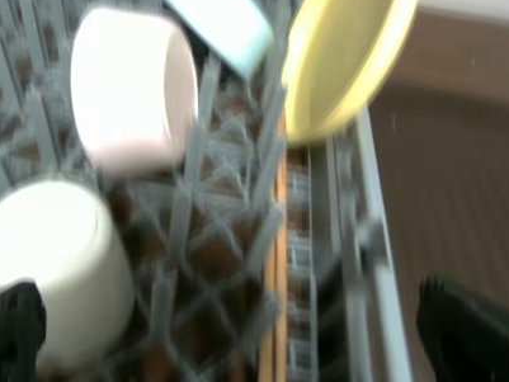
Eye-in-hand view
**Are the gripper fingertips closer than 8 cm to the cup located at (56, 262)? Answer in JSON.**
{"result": false}

